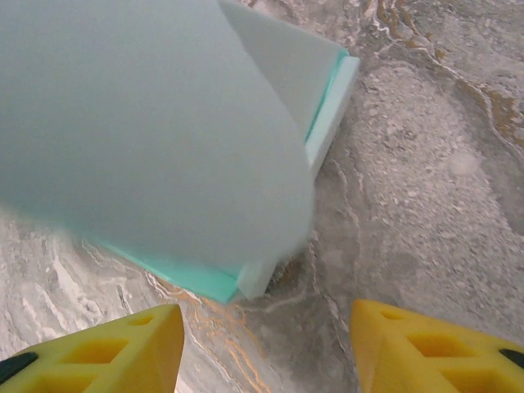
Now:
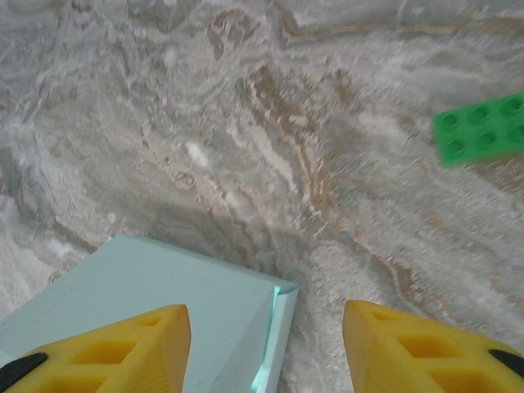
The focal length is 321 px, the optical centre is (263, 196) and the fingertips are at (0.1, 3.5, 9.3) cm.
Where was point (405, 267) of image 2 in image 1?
[505, 96]
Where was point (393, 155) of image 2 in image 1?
out of view
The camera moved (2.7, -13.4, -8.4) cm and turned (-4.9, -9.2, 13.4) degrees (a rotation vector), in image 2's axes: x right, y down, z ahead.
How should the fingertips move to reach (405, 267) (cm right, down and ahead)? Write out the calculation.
Match in image 1: (505, 96)
Lens distortion: small
With the camera's turn undone = (505, 96) rotated by (4.9, 9.2, -13.4) degrees = (569, -24)
Parallax in y = -24 − 267 = -291 px
Pixels from centre = -24 − 196 = -220 px
Depth = (focal length × move down − pixels from centre × move ahead) ÷ parallax = (321 × (-13.4) − (-220) × (-8.4)) ÷ (-291) = (-4301.4 − 1848) ÷ (-291) = -6149.4 ÷ (-291) = 21.1 cm
Right of the camera ≈ 9.5 cm
Down from the camera ≈ 4.7 cm
From the fingertips = (right, down, depth) − fingertips = (9.5, 4.7, 21.1) − (0.1, 3.5, 9.3) = (9.4, 1.2, 11.8) cm
Would the fingertips close on that exact spot? no
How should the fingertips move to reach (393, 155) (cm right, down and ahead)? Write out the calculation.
Match in image 1: out of view, so can't triangulate
Estimated depth ≈ 22.3 cm
Right of the camera = (x − centre x) × depth ÷ focal length = (393 − 263) × 22.3 ÷ 321 = 9.0 cm
Down from the camera = (y − centre y) × depth ÷ focal length = (155 − 196) × 22.3 ÷ 321 = -2.8 cm
From the fingertips = (right, down, depth) − fingertips = (9.0, -2.8, 22.3) − (0.1, 3.5, 9.3) = (8.9, -6.3, 13.0) cm
Would the fingertips close on that exact spot? no
